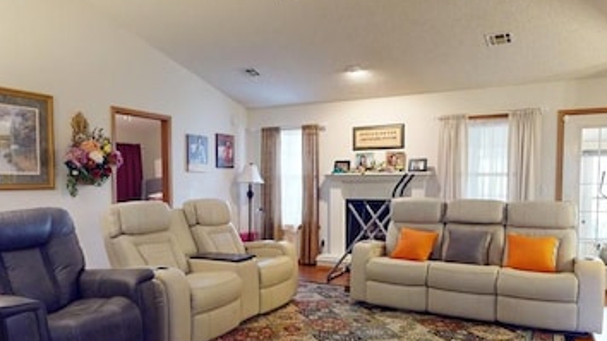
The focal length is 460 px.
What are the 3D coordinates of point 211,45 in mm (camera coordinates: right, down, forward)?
(-999, -1343, 5128)

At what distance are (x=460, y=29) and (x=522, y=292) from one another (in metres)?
2.38

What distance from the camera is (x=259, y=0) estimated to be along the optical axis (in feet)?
13.9

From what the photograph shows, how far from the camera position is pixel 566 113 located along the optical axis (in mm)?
5156

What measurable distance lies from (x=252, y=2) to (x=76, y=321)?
3.06m

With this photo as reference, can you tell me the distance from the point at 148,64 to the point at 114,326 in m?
3.52

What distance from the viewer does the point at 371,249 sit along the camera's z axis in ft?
14.5

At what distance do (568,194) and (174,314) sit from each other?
14.4ft

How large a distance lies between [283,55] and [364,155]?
1851 mm

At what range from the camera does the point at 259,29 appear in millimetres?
4696

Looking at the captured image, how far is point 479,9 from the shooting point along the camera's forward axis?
399cm

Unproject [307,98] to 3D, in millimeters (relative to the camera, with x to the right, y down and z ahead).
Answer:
(58, -971, 6451)

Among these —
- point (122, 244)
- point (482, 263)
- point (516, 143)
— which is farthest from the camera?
point (516, 143)

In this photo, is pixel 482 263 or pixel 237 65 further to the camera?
pixel 237 65

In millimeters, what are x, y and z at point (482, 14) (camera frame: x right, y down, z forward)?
(1527, -1315, 4058)

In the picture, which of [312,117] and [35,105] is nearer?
[35,105]

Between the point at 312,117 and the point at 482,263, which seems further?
the point at 312,117

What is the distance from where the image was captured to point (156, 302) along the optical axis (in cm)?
298

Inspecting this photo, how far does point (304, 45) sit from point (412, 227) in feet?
7.15

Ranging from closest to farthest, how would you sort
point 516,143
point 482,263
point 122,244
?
point 122,244
point 482,263
point 516,143

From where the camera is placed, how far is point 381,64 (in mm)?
5210

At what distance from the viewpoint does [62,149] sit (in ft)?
14.6

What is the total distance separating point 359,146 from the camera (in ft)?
20.8
